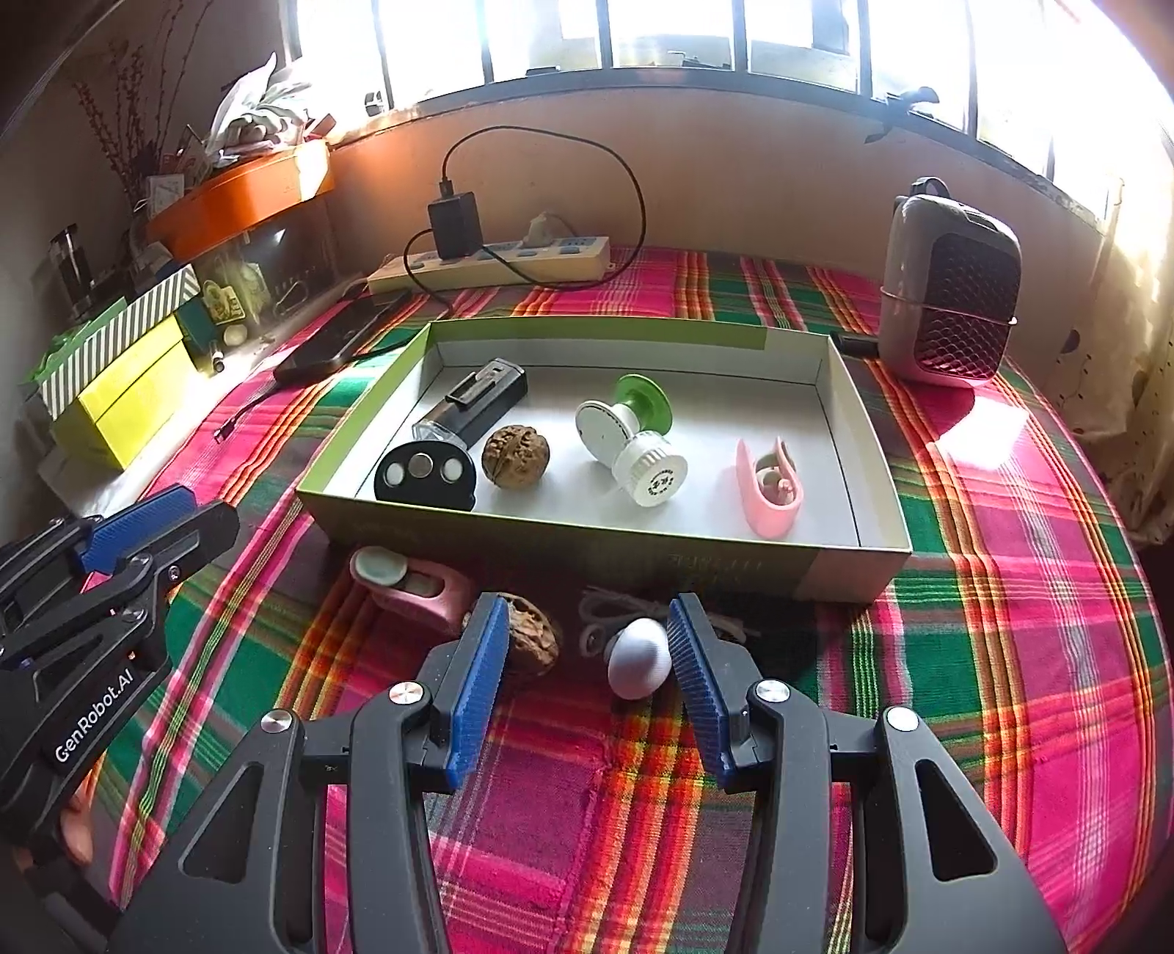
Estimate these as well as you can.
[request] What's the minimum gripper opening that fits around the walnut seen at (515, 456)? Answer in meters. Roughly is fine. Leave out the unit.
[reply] 0.03
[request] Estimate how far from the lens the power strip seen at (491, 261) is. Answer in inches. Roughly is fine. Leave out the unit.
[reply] 15
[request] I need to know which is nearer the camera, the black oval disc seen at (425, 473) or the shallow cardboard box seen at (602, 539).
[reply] shallow cardboard box
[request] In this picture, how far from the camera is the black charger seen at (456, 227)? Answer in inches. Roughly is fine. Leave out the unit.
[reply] 15
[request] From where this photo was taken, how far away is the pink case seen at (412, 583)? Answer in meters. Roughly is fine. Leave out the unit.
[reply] 0.15
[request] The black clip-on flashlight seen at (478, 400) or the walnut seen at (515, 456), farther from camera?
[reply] black clip-on flashlight
